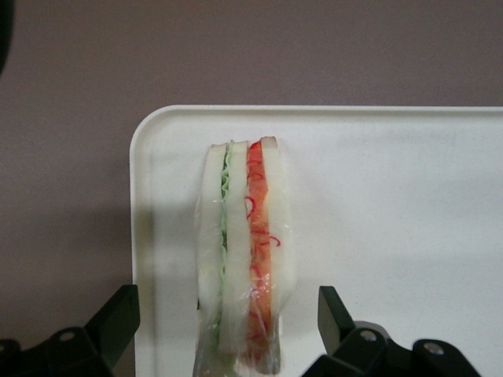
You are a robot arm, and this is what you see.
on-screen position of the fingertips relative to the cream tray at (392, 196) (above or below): Below.
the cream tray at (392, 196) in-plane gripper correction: 0.116 m to the right, 0.038 m up.
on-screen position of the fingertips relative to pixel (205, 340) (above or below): Above.
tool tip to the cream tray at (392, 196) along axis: 0.069 m.
